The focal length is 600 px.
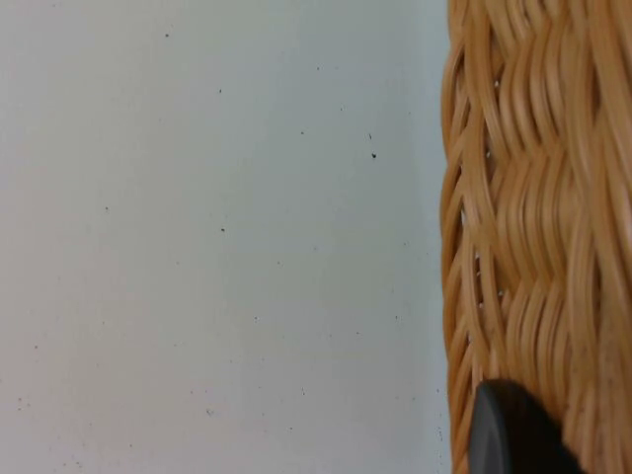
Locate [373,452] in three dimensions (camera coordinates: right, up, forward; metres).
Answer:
(0.026, -0.099, 0.295)

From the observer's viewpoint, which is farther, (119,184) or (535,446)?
(119,184)

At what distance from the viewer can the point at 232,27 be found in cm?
29.3

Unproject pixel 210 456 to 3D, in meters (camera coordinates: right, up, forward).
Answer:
(-0.048, -0.093, 0.271)

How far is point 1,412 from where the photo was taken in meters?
0.235

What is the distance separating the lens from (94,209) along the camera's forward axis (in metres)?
0.257

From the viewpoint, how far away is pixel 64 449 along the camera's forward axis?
24.5 cm

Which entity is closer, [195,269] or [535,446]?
[535,446]

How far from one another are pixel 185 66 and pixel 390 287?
145 millimetres

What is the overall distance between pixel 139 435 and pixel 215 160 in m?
0.126

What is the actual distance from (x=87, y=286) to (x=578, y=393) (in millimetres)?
208

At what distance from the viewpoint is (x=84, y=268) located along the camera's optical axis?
253 mm

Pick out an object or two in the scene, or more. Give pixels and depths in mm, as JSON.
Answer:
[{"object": "wicker wall", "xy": [537, 216], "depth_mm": 111}]

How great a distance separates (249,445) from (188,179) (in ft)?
0.408

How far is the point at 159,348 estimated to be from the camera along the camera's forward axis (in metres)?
0.265

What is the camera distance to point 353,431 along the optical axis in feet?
0.959

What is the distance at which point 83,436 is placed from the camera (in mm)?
248

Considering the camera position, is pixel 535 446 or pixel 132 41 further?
pixel 132 41
